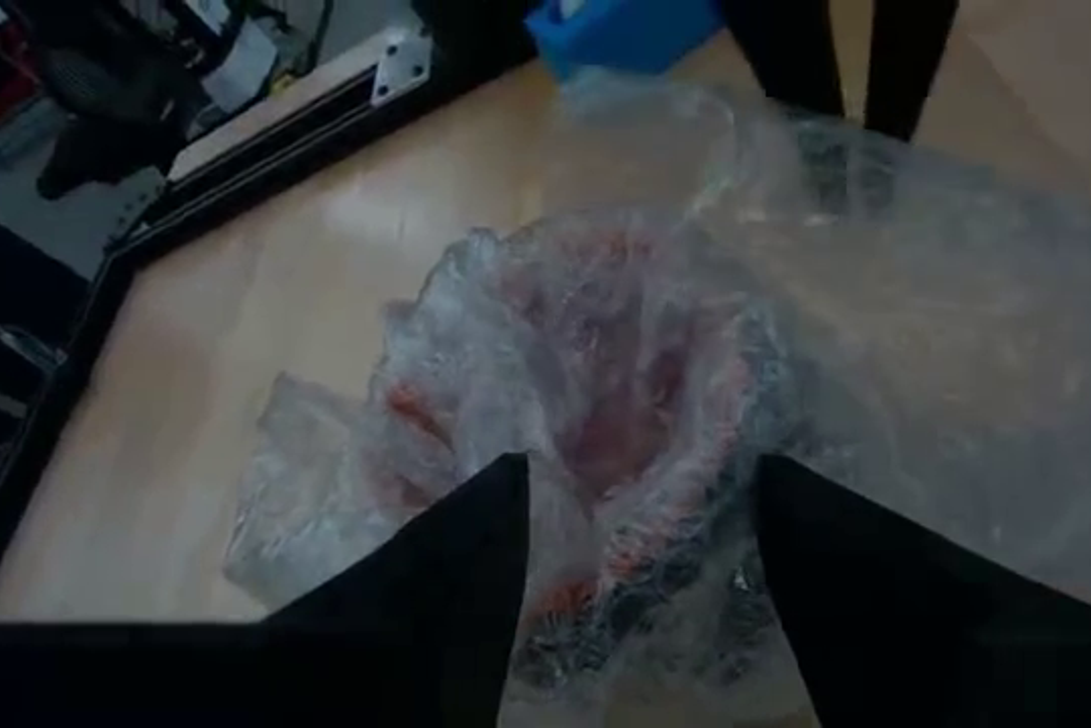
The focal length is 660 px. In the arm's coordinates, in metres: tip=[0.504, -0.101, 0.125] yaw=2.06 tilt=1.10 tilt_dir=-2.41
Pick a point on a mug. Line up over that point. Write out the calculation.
Mug: at (621, 437)
Where the gripper would land: (637, 484)
Error right in the image: about -0.004 m
Error up in the image: about 0.014 m
Image right, in the arm's axes = (cos(yaw), sin(yaw)) = (cos(2.06), sin(2.06)) = (-0.470, 0.883)
Image up, in the arm's axes = (-sin(yaw), cos(yaw)) = (-0.883, -0.470)
Move = error right * image right + error up * image up = -0.004 * (-0.470, 0.883) + 0.014 * (-0.883, -0.470) = (-0.010, -0.010) m
New position = tip + move = (0.504, -0.101) + (-0.010, -0.010) = (0.494, -0.111) m
Length of the move = sqrt((-0.010)^2 + (-0.010)^2) = 0.014 m
Lined up to begin with (within 0.02 m)? 0.014 < 0.02, so yes
